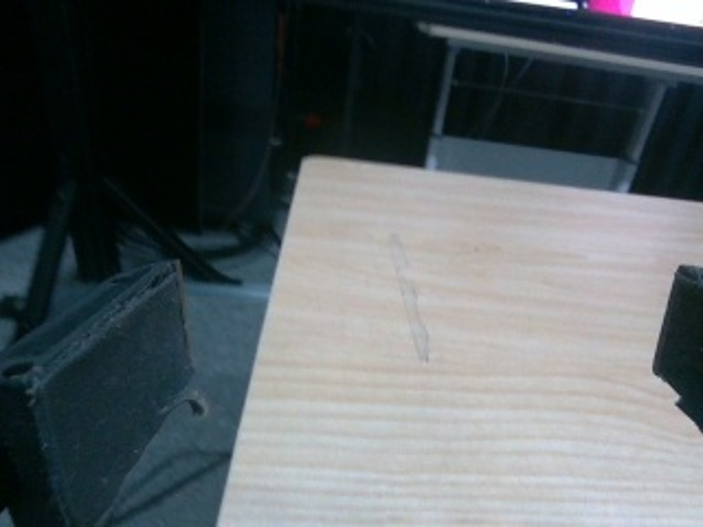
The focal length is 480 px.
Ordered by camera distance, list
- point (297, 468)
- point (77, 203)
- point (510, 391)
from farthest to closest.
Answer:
point (77, 203) > point (510, 391) > point (297, 468)

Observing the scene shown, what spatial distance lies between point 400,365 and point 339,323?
0.04 m

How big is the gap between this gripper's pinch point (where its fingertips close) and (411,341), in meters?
0.13

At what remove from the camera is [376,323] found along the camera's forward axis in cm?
24.6

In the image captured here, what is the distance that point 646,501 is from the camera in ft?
0.55

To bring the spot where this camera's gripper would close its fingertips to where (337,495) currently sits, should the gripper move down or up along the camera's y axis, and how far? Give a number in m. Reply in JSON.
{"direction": "down", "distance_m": 0.072}

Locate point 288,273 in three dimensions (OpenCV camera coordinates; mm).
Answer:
(-36, 6, 282)

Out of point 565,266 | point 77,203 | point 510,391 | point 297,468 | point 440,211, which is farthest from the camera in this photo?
point 77,203

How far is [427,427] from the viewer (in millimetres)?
191

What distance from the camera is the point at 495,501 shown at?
0.16 m

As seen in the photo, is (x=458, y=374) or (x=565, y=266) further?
(x=565, y=266)

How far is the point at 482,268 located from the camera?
31.2 centimetres

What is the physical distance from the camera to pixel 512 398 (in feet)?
0.69

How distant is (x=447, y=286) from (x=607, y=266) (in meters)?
0.14

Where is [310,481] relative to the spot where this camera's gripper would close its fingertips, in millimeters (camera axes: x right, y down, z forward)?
(-30, 69, 53)

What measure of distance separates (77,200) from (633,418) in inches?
36.35

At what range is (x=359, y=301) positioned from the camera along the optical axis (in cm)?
26.3

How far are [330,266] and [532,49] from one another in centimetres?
107.3

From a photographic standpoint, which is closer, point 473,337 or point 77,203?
point 473,337

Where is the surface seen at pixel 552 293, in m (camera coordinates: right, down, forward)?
(0.127, 0.019, 0.294)

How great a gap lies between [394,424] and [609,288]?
20.1 cm

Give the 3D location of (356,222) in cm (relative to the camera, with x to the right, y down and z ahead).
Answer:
(0.5, -3.0, 35.0)

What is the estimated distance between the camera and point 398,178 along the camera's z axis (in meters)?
0.45

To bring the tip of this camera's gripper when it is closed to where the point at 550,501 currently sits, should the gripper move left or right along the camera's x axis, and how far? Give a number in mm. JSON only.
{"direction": "right", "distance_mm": 55}

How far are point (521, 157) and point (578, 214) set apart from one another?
93.6cm

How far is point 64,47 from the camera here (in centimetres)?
74.0

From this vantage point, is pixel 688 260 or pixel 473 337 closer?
pixel 473 337
